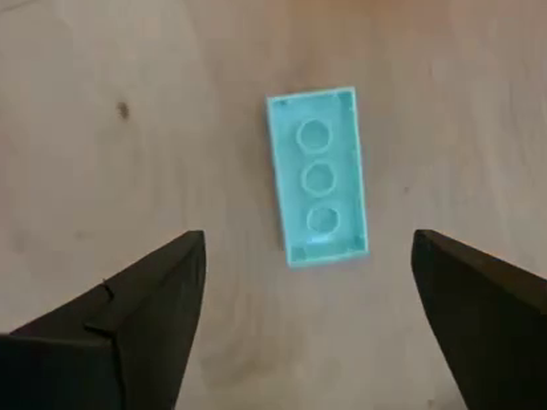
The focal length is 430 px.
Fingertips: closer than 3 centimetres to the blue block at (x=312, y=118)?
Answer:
No
